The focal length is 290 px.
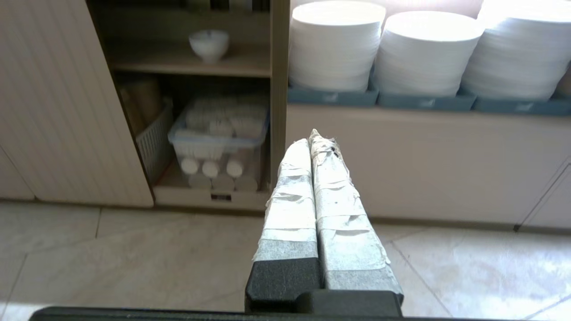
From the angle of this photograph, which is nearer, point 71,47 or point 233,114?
point 71,47

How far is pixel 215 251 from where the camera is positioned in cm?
91.9

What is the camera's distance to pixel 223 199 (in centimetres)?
98.2

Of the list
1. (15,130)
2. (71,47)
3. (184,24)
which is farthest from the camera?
(184,24)

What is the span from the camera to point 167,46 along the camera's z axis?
0.96m

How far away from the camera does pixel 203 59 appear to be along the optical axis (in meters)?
0.85

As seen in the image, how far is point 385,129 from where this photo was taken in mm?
789

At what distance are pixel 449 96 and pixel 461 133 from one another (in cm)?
10.9

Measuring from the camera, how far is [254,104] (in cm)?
109.6

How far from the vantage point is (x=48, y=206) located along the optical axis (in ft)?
3.42

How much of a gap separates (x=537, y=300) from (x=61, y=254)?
143.9 centimetres

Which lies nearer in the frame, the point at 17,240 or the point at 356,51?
the point at 356,51

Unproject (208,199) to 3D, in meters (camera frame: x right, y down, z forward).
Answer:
(-0.268, 0.127, 0.986)

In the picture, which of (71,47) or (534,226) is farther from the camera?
(534,226)

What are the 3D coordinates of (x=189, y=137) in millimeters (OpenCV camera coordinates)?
(-301, -76, 892)

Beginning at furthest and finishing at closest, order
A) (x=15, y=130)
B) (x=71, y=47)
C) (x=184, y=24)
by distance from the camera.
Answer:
(x=184, y=24)
(x=15, y=130)
(x=71, y=47)

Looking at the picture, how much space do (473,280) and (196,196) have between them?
36.18 inches

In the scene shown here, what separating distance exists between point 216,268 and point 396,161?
2.066ft

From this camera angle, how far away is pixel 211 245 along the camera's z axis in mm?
934

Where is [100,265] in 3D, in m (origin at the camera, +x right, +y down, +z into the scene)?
(-0.568, 0.314, 0.867)

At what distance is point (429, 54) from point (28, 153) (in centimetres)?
119.8

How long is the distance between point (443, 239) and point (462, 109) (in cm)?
44.9

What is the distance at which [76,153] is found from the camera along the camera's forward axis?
86.7 cm
